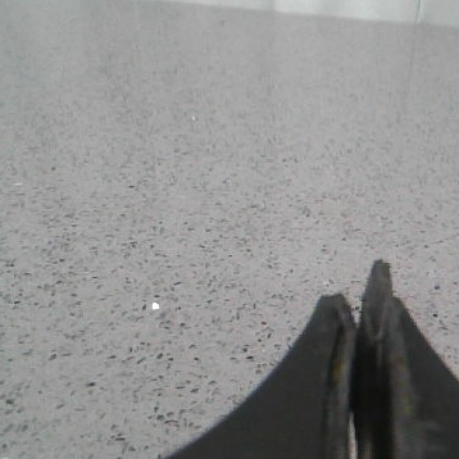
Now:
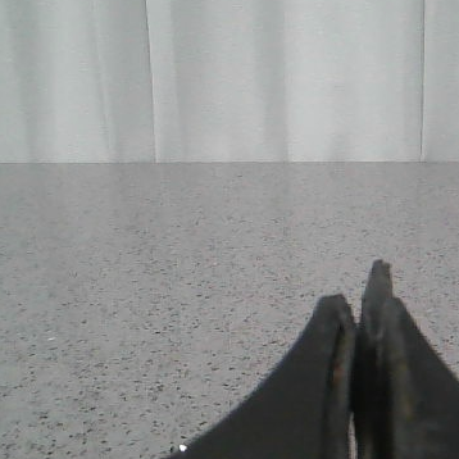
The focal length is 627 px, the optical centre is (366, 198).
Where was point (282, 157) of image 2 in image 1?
[268, 4]
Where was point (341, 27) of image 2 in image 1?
out of view
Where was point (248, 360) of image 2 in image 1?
[226, 224]
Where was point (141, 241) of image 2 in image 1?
[115, 86]
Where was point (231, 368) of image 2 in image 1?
[209, 230]
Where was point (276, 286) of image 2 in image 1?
[258, 148]
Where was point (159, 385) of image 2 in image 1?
[134, 242]
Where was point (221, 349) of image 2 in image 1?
[199, 209]
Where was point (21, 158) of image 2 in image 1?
out of view
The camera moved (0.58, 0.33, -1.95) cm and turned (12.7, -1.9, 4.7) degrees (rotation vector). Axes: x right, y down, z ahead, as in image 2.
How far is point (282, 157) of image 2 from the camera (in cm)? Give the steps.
In image 1: (268, 4)
Lens distortion: small
Corrected for the turn = (268, 4) rotated by (-12.7, 1.9, -4.7) degrees = (283, 156)
Shift in x = 283 - 282 = 1 px, too small to triangulate
Estimated depth ≈ 74.4 cm
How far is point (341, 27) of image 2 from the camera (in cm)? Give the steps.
In image 1: out of view, so can't triangulate
Estimated depth ≈ 69.5 cm
